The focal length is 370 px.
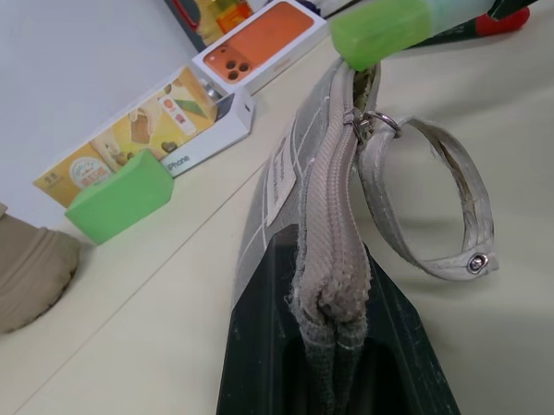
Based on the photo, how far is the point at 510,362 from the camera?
0.102 m

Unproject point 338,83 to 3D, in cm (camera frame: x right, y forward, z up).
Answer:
(1.9, 11.3, 3.8)

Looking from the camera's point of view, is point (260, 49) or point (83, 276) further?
point (260, 49)

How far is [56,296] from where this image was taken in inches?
13.43

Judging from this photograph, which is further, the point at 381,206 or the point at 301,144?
the point at 301,144

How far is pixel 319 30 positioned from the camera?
52.0 centimetres

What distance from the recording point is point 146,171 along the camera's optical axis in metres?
0.377

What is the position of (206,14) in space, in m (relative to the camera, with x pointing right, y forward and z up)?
(-0.114, 0.590, 0.313)

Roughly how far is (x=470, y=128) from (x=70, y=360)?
0.953ft

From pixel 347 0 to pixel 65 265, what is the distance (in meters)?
0.564

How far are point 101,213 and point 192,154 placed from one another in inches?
4.56

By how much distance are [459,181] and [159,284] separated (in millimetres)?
211

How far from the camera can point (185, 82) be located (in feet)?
1.250

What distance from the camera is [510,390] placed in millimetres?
97

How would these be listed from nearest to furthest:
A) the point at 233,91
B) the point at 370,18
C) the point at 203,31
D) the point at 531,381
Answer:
1. the point at 531,381
2. the point at 370,18
3. the point at 233,91
4. the point at 203,31

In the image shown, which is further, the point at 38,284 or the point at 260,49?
the point at 260,49

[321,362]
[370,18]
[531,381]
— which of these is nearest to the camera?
[321,362]

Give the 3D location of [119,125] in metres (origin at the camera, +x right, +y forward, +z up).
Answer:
(-0.169, 0.392, 0.089)

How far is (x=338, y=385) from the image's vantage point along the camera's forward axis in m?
0.063

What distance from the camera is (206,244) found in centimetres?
27.0

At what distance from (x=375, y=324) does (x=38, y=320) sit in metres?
0.375

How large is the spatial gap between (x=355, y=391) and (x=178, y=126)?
14.72 inches

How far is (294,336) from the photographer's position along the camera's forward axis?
59mm
